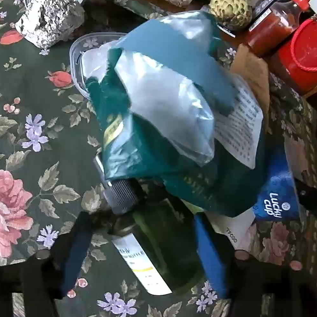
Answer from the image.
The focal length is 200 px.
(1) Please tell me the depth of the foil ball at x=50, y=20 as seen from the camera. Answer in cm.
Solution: 10.6 cm.
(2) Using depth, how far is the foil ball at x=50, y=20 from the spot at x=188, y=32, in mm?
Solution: 106 mm.
